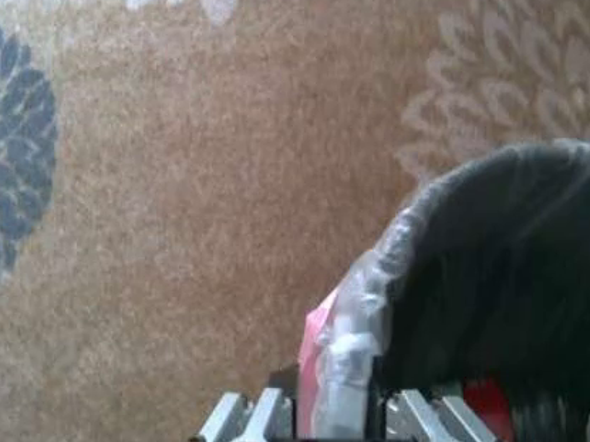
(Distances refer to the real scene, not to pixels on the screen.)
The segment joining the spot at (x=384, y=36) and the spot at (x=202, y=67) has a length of 213 millimetres.
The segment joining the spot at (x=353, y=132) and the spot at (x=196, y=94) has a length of 180 millimetres.
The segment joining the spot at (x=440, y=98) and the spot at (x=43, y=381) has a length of 481 millimetres.
